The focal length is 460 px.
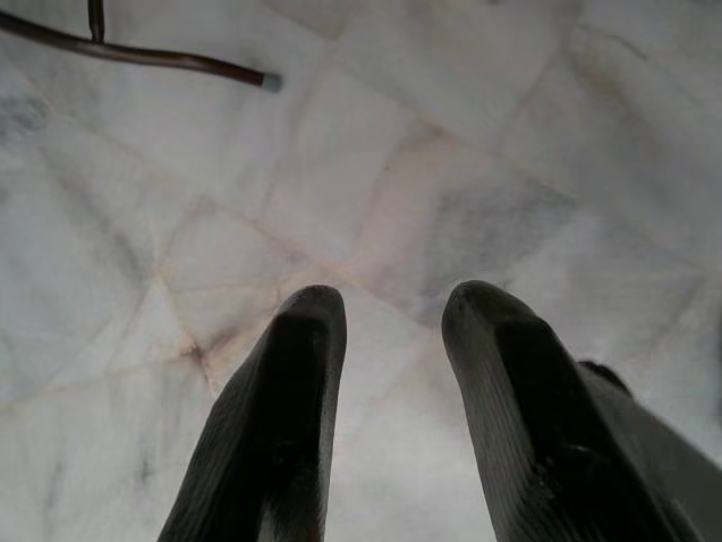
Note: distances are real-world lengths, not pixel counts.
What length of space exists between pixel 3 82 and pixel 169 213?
0.425 m

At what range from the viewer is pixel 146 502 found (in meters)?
0.739

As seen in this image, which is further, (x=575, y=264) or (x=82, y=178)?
(x=82, y=178)

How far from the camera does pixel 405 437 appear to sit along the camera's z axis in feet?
2.118

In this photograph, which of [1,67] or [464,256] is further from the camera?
[1,67]

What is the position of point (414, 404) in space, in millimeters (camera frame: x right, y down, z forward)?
(75, 187, 645)

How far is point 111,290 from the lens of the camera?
2.496 ft

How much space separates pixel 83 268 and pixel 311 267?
0.412 m

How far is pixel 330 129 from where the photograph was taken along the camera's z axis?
0.670m

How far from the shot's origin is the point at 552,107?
0.615m

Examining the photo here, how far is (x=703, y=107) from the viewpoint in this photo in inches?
22.91

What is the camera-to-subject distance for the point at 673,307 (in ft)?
1.926

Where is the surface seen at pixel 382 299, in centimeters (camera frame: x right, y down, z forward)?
(3.0, 4.1, 65.6)

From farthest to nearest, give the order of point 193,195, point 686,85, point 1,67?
point 1,67 → point 193,195 → point 686,85

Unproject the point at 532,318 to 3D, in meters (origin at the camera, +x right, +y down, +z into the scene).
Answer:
(0.030, 0.008, 0.080)

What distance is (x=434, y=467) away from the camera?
63.7 centimetres

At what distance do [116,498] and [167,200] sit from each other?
1.628ft

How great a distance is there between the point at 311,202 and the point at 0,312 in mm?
613

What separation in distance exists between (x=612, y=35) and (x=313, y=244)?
1.619 ft

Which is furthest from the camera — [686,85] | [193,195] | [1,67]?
[1,67]

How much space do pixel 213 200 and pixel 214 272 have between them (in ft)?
0.370

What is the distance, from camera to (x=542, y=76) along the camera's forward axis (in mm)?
618

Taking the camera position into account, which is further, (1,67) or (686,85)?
(1,67)
